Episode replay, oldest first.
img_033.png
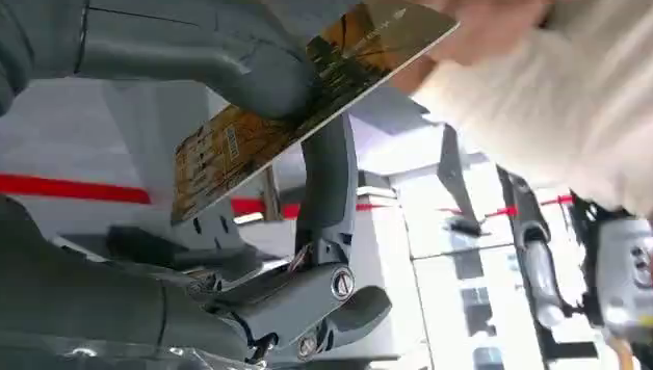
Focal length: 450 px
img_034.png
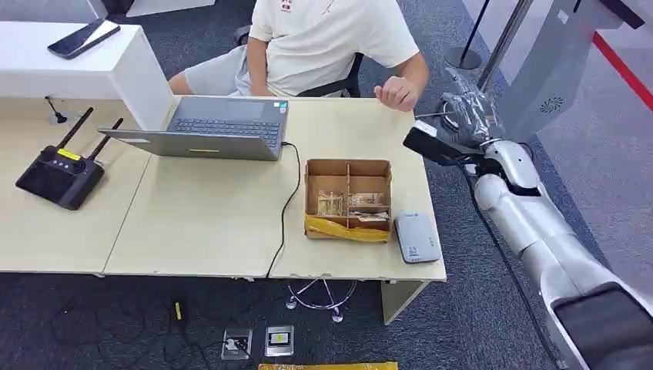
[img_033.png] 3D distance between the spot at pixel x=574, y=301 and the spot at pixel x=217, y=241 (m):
1.2
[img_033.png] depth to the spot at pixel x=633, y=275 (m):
1.4
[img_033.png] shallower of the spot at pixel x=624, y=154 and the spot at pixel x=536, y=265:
spot at pixel x=624, y=154
